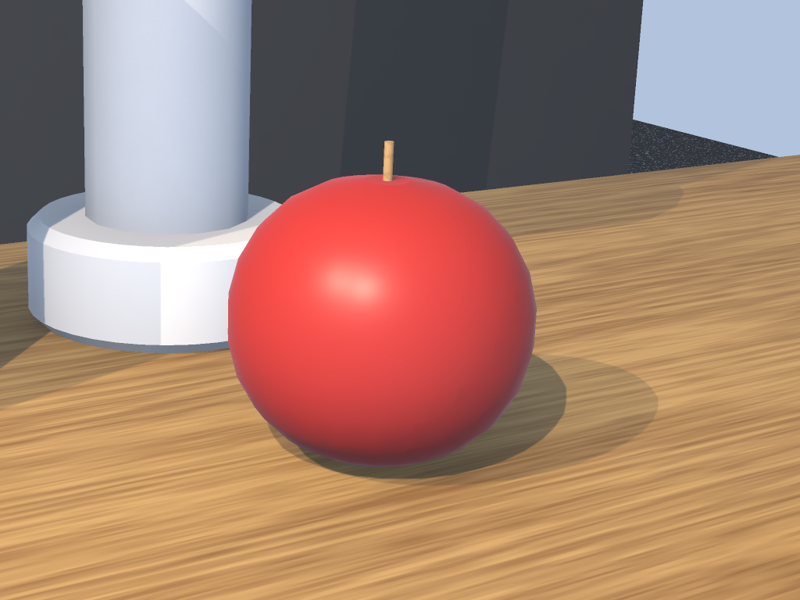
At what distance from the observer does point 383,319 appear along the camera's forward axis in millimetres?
385

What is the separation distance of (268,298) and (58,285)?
136 millimetres

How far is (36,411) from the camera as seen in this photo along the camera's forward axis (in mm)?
454

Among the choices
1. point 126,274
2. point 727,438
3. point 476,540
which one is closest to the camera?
point 476,540

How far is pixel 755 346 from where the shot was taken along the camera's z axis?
21.32 inches

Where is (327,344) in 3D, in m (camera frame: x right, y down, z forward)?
(-0.018, 0.011, 0.387)

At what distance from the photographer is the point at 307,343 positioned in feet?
1.28

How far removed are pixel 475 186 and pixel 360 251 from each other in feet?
1.90

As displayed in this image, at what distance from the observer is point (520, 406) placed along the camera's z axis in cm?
47.5

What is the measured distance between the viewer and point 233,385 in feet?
1.58

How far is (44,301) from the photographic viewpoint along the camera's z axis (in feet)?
1.69

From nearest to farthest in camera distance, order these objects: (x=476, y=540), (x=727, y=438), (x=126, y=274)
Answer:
1. (x=476, y=540)
2. (x=727, y=438)
3. (x=126, y=274)

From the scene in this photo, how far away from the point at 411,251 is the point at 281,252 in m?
0.03

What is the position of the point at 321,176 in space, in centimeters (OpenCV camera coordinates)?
(-4.4, -6.9, 90.0)

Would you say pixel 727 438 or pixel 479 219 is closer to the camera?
pixel 479 219

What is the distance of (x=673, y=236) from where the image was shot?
684 millimetres

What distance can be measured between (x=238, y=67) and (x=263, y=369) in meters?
0.15

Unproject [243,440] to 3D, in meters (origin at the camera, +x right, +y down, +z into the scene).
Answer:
(-0.043, 0.039, 0.440)

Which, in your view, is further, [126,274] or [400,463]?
[126,274]

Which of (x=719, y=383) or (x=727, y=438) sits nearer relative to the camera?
(x=727, y=438)

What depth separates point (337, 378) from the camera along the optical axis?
15.31 inches

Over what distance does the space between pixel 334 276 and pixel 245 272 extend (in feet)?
0.10

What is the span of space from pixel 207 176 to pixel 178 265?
0.03m
